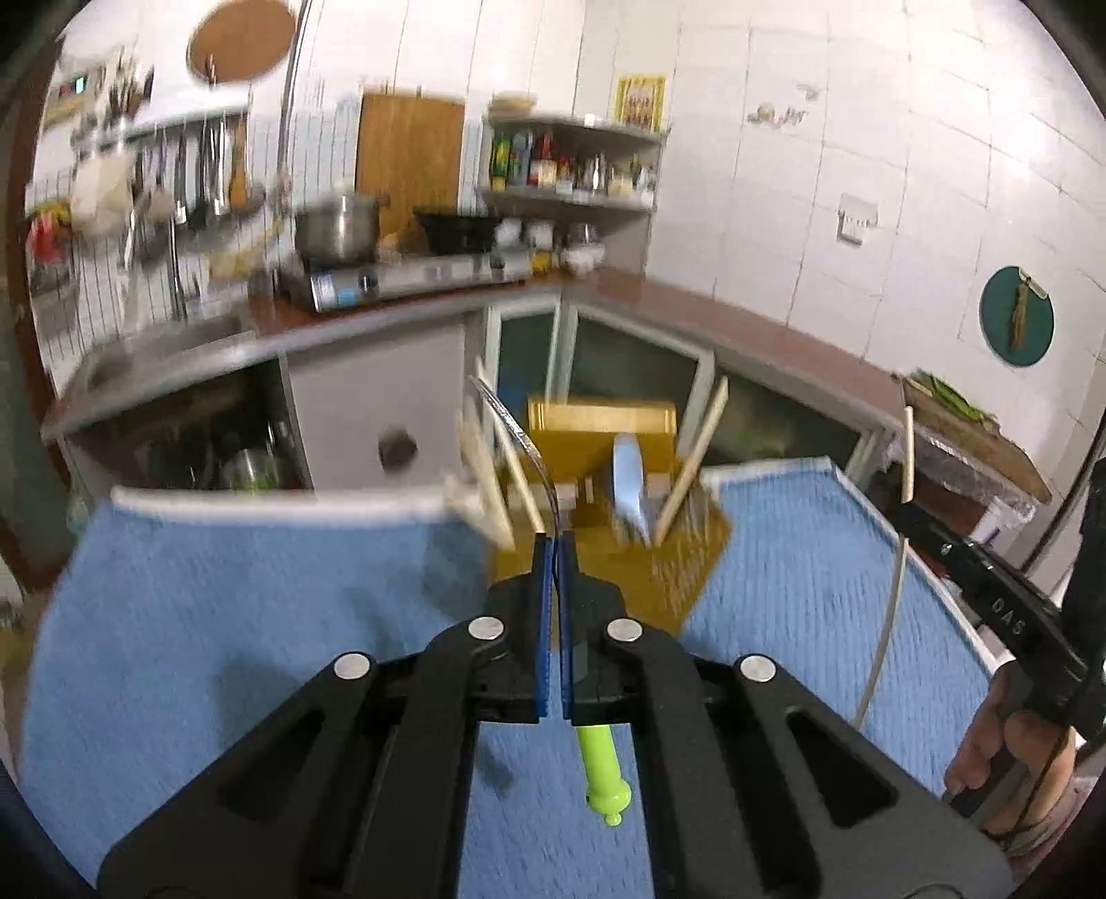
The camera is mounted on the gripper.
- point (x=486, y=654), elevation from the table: 221 millimetres
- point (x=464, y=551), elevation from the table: 0 millimetres
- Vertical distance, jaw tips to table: 196 millimetres
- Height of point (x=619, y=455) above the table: 140 millimetres
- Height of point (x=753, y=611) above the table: 0 millimetres
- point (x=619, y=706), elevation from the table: 223 millimetres
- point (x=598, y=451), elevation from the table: 136 millimetres
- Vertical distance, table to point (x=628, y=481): 123 millimetres
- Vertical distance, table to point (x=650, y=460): 129 millimetres
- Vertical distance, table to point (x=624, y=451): 142 millimetres
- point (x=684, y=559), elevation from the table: 104 millimetres
